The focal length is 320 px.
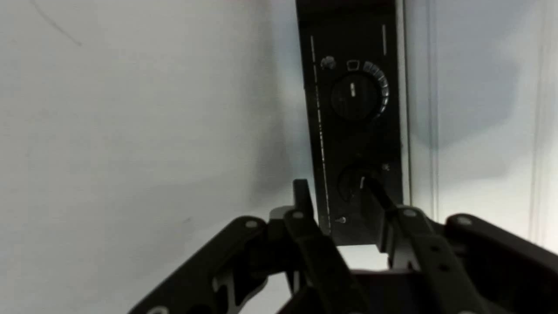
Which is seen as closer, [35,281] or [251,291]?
[35,281]

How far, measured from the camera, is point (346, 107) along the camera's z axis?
172 millimetres

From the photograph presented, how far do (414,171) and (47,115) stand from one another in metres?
0.174

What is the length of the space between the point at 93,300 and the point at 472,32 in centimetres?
20.0

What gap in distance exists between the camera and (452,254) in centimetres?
9.5

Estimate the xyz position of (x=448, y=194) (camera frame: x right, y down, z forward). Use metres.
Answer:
(0.096, 0.020, 0.185)

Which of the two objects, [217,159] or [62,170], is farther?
[217,159]

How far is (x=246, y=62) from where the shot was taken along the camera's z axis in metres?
0.154

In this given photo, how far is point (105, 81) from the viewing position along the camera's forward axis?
10.3cm

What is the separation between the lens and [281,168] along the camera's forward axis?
0.178 m

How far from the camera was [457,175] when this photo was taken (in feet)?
0.593

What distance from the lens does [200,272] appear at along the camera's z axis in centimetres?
9.5

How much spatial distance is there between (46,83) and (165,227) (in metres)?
0.061

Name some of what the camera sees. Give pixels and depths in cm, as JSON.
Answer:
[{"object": "black control panel", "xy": [355, 134], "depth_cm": 17.7}]

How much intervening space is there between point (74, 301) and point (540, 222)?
22.1cm

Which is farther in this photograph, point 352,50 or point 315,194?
point 315,194

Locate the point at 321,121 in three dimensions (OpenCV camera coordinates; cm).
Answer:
(2.2, -2.1, 17.8)

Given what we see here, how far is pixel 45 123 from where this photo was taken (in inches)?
3.58
